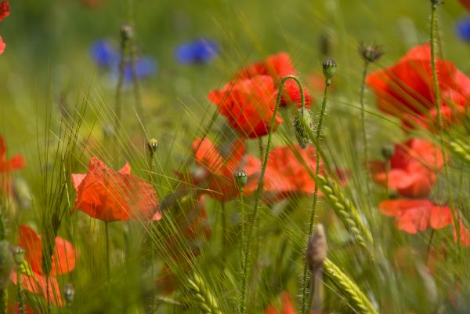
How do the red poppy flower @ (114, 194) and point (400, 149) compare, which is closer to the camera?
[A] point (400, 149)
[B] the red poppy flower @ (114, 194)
B
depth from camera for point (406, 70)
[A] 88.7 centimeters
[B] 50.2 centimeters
A
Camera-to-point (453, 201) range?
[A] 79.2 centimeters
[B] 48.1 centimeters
A
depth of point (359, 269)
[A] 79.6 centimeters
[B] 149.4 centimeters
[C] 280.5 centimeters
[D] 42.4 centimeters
A
